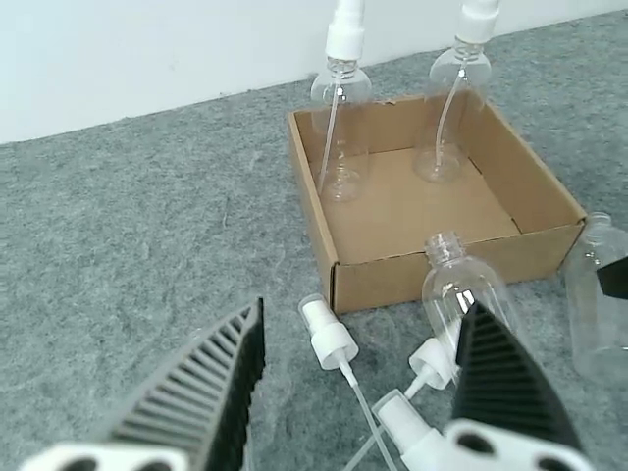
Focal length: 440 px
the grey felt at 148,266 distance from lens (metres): 0.321
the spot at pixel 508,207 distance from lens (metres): 0.347
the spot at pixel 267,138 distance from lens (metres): 0.405
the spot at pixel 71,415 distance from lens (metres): 0.251
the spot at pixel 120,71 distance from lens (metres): 0.430
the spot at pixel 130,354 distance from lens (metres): 0.277
